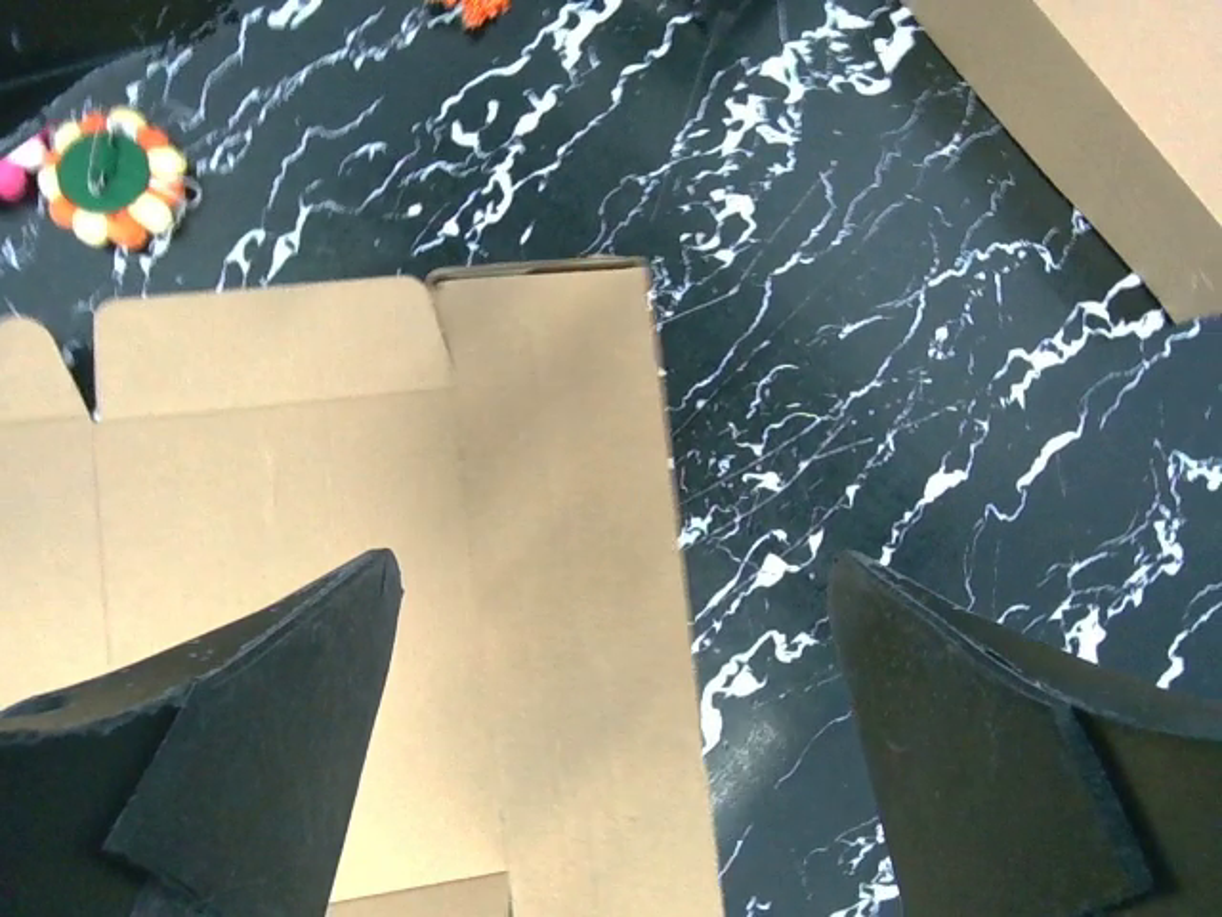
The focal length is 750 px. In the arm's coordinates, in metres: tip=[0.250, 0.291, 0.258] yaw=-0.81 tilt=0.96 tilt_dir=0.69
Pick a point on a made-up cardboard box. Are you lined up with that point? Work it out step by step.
Made-up cardboard box: pixel (1100, 85)
Where the gripper would land if it went straight down: (570, 542)
Gap right in the picture ≈ 0.265 m
Gap up in the picture ≈ 0.226 m
Picture right, in the arm's axes = (cos(yaw), sin(yaw)) = (cos(-0.81), sin(-0.81)) = (0.689, -0.724)
Picture up, in the arm's axes = (-sin(yaw), cos(yaw)) = (0.724, 0.689)
Move = gap right × picture right + gap up × picture up = 0.265 × (0.689, -0.724) + 0.226 × (0.724, 0.689) = (0.346, -0.036) m
Target = tip + move = (0.250, 0.291) + (0.346, -0.036) = (0.596, 0.255) m
Distance to move = √(0.346² + (-0.036)²) = 0.348 m
Lined up (within 0.02 m)? 0.348 ≥ 0.02, so no
